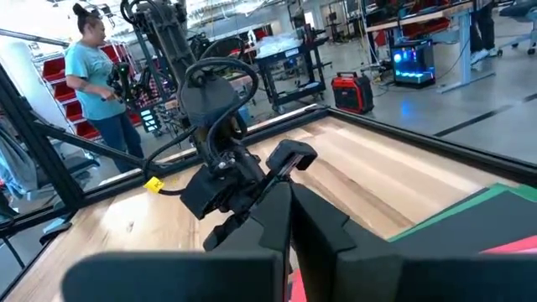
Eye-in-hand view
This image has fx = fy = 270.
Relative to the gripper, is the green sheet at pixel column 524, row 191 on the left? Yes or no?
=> No.
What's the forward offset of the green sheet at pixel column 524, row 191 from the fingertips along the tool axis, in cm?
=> About 17.8 cm.
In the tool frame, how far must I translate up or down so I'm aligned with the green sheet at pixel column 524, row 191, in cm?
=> Down 9.7 cm.
